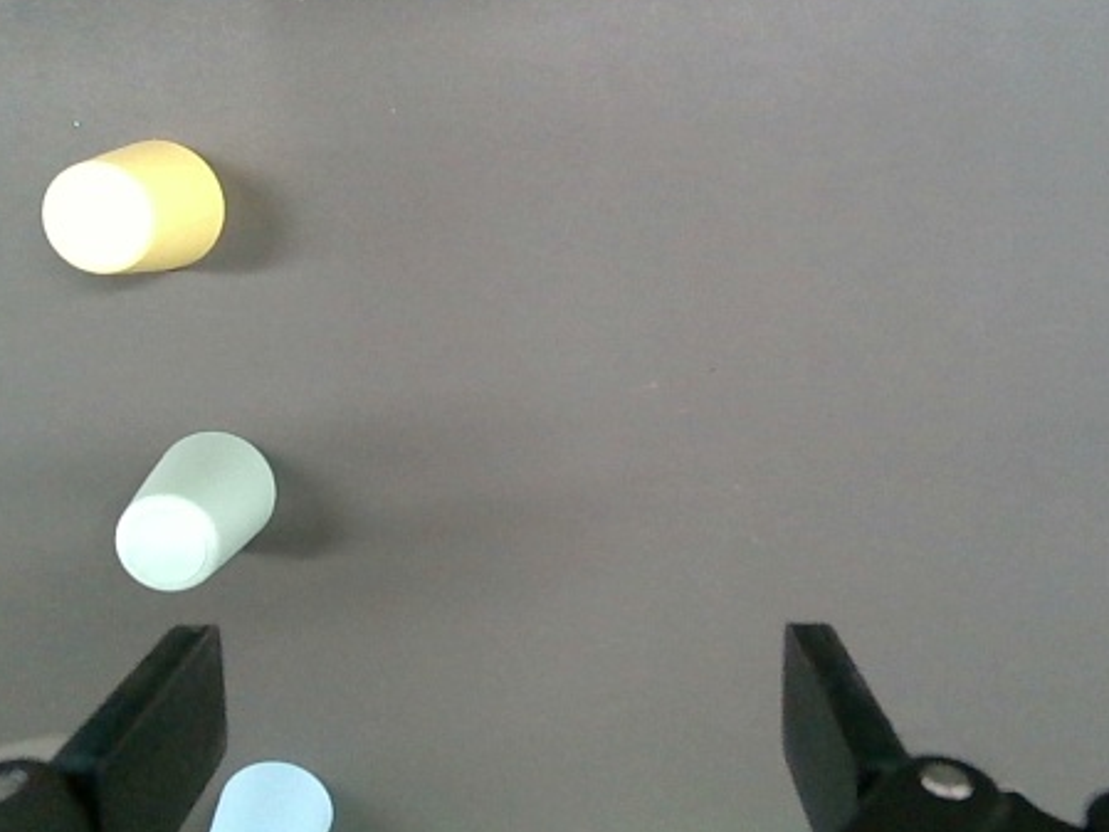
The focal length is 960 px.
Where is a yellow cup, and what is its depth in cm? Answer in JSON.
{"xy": [137, 208], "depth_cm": 48.0}
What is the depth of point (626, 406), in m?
0.59
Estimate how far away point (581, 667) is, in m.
0.62
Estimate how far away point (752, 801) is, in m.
0.65
